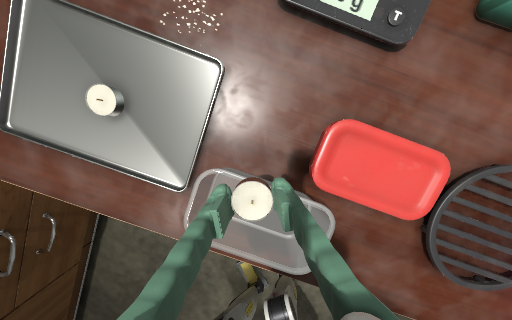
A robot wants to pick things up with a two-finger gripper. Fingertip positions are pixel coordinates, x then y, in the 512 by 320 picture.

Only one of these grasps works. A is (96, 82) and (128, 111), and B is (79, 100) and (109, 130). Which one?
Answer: A

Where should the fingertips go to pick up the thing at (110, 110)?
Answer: [[107, 125], [110, 77]]

